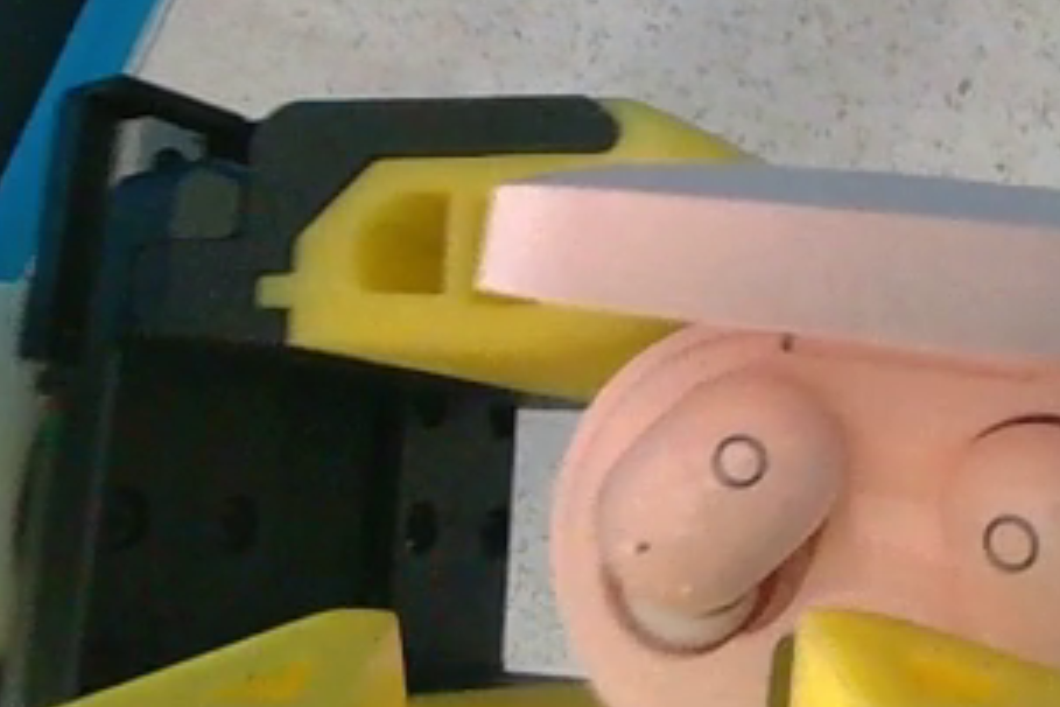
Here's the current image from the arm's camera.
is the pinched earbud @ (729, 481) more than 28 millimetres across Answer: no
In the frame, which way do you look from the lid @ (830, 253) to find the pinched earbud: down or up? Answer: down
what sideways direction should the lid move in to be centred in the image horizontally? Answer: left
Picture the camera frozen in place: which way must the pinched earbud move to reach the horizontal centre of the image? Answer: left
